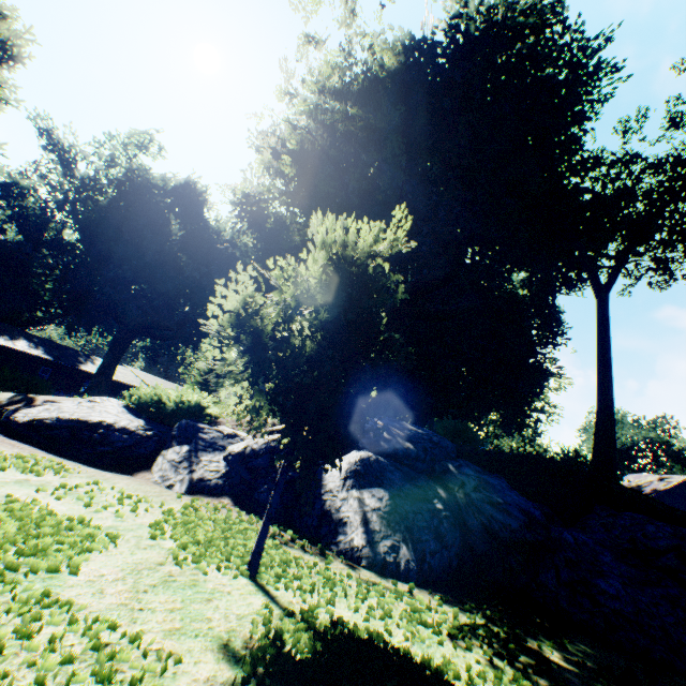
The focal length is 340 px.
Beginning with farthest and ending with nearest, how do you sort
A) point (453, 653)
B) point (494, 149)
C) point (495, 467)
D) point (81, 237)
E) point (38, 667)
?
1. point (81, 237)
2. point (494, 149)
3. point (495, 467)
4. point (453, 653)
5. point (38, 667)

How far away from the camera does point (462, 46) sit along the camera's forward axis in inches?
643

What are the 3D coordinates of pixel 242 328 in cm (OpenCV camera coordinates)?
(-127, -18, 433)

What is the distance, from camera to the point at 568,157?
1656 cm

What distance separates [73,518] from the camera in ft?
14.1

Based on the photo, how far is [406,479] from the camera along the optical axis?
761cm

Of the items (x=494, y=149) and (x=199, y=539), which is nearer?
(x=199, y=539)

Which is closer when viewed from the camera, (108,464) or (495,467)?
(108,464)

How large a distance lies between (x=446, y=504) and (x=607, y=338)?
37.9ft

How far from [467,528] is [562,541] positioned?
1.80m

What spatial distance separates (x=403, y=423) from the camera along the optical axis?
10609 millimetres

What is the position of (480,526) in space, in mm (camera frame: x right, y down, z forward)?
(2743, 3662, 6832)

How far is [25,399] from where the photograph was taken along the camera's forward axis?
1053 cm

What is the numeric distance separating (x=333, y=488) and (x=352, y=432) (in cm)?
316

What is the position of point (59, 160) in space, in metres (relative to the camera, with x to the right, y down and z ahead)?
(-26.42, -17.03, 31.97)

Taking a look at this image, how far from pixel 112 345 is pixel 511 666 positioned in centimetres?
4365

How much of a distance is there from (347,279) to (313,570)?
13.7ft

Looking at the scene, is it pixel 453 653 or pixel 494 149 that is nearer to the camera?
pixel 453 653

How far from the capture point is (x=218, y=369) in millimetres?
4238

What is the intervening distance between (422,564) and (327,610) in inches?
117

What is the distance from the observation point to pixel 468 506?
23.6 feet

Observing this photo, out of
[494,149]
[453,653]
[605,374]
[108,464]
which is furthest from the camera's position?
[494,149]

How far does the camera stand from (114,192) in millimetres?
31953
